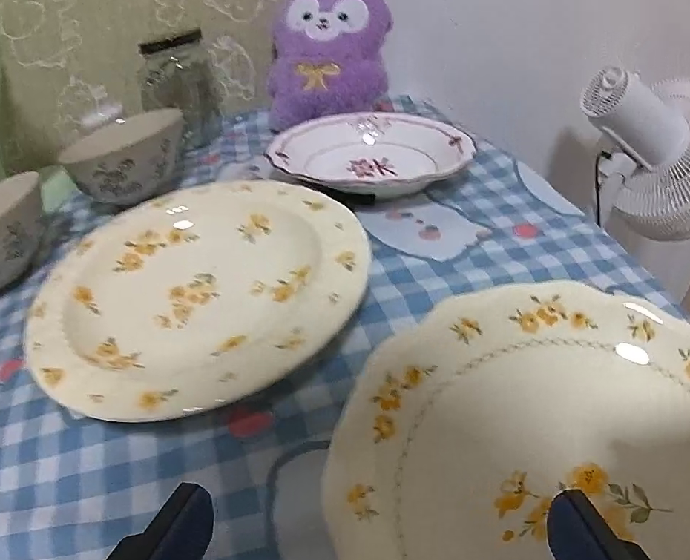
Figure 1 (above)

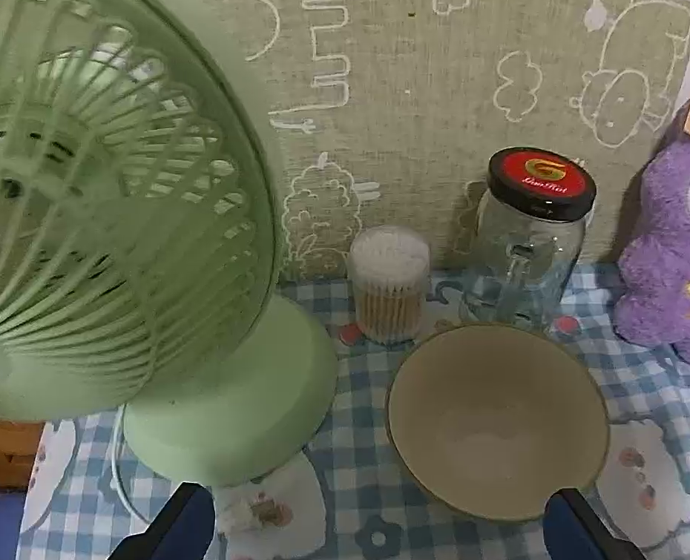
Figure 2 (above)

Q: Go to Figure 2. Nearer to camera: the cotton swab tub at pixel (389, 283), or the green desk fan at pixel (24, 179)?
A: The green desk fan.
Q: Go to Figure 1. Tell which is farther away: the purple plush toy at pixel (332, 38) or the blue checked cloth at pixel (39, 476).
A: The purple plush toy.
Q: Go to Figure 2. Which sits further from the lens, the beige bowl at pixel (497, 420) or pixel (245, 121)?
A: The beige bowl at pixel (497, 420).
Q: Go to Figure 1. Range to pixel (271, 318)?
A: 0.238 metres.
